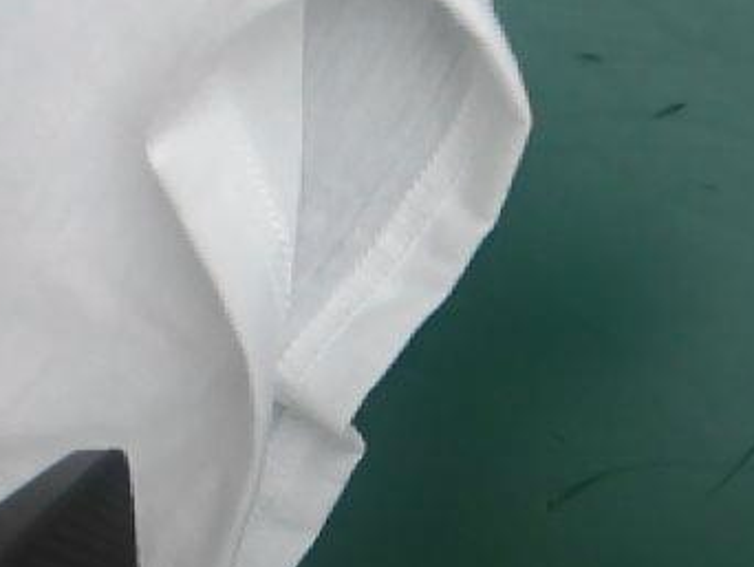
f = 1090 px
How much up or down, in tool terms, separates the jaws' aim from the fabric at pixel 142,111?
up: 24 millimeters
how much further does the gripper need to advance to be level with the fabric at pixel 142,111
99 millimeters
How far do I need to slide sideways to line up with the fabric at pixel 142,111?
left: 61 millimeters
